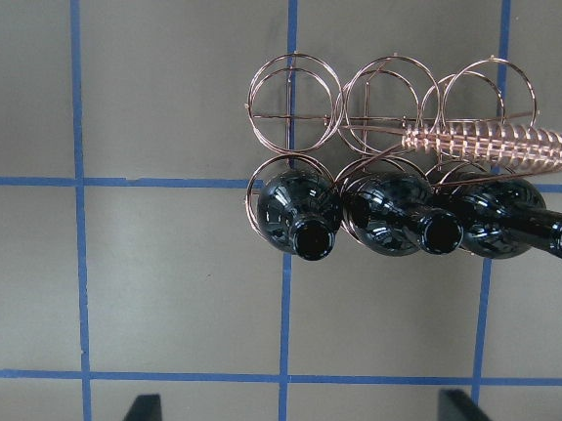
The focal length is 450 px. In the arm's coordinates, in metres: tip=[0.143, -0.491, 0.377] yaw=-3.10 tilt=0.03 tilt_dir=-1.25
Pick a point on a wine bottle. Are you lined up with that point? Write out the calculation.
Wine bottle: pixel (298, 204)
Where the gripper would land: (276, 255)
Error right in the image ≈ 0.015 m
Error up in the image ≈ 0.063 m
Image right, in the arm's axes = (cos(yaw), sin(yaw)) = (cos(-3.10), sin(-3.10)) = (-0.999, -0.042)
Image up, in the arm's axes = (-sin(yaw), cos(yaw)) = (0.042, -0.999)
Move = error right * image right + error up * image up = 0.015 * (-0.999, -0.042) + 0.063 * (0.042, -0.999) = (-0.012, -0.064) m
Target = tip + move = (0.143, -0.491) + (-0.012, -0.064) = (0.131, -0.555) m
Distance to move = sqrt((-0.012)^2 + (-0.064)^2) = 0.065 m
Lined up (within 0.02 m)? 0.065 >= 0.02, so no
